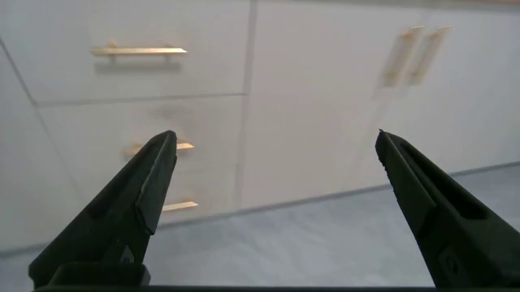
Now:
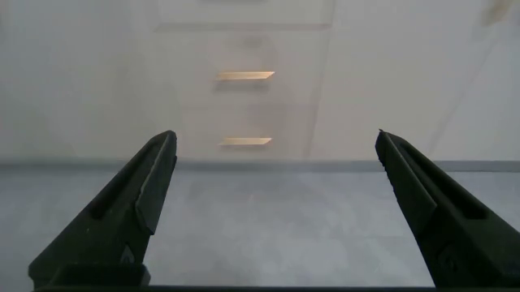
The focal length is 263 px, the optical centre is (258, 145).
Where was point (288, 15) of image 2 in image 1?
[204, 88]
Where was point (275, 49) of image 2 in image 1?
[193, 119]
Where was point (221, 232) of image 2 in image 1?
out of view
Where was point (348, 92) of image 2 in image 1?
[272, 148]
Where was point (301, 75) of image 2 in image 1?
[223, 140]
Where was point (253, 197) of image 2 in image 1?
[184, 261]
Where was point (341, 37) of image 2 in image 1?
[260, 103]
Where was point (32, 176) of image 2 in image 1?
out of view
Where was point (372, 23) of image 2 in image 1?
[288, 89]
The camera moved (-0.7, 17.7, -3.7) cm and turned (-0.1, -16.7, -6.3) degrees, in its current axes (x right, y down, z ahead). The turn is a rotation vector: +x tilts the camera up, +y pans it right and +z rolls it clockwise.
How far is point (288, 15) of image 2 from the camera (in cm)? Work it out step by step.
Same point in image 1: (204, 88)
Lens distortion: small
Without the rotation = (204, 88) rotated by (0.1, 16.7, 6.3) degrees = (288, 87)
Disparity in y = 87 − 15 = 72 px
Pixels from centre = 87 − 145 = -58 px
Depth = (focal length × move down − pixels from centre × move ahead) ÷ disparity = (263 × 17.7 − (-58) × (-3.7)) ÷ 72 = (4655.1 − 214.6) ÷ 72 = 4440.5 ÷ 72 = 61.7 cm
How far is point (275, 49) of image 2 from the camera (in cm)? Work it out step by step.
Same point in image 1: (193, 119)
Lens distortion: small
Without the rotation = (193, 119) rotated by (0.1, 16.7, 6.3) degrees = (274, 117)
Disparity in y = 117 − 49 = 68 px
Pixels from centre = 117 − 145 = -28 px
Depth = (focal length × move down − pixels from centre × move ahead) ÷ disparity = (263 × 17.7 − (-28) × (-3.7)) ÷ 68 = (4655.1 − 103.6) ÷ 68 = 4551.5 ÷ 68 = 66.9 cm
